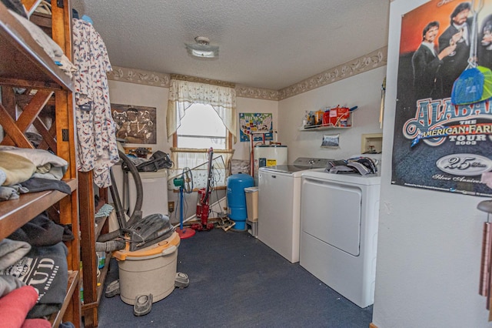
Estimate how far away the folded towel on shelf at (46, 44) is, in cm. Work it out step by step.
Opposite edges: (12, 10), (72, 78)
Actual size ≈ 28.0 cm
Size in pixels = √((72 − 12)² + (78 − 10)²) = 91 px
Focal length ≈ 230 px
Depth = focal length × actual size ÷ size in pixels = 230 × 28.0 ÷ 91 = 70.8 cm
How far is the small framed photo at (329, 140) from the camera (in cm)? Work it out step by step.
Opposite edges: (321, 141), (339, 141)
Actual size ≈ 24.8 cm
Size in pixels = 339 − 321 = 18 px
Depth = focal length × actual size ÷ size in pixels = 230 × 24.8 ÷ 18 = 316.9 cm
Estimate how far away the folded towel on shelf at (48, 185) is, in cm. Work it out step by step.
Opposite edges: (20, 184), (69, 186)
Actual size ≈ 14.3 cm
Size in pixels = √((69 − 20)² + (186 − 184)²) = 49 px
Depth = focal length × actual size ÷ size in pixels = 230 × 14.3 ÷ 49 = 67.1 cm
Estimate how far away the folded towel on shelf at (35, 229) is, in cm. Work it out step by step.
Opposite edges: (7, 237), (63, 236)
Actual size ≈ 18.4 cm
Size in pixels = √((63 − 7)² + (237 − 236)²) = 56 px
Depth = focal length × actual size ÷ size in pixels = 230 × 18.4 ÷ 56 = 75.6 cm
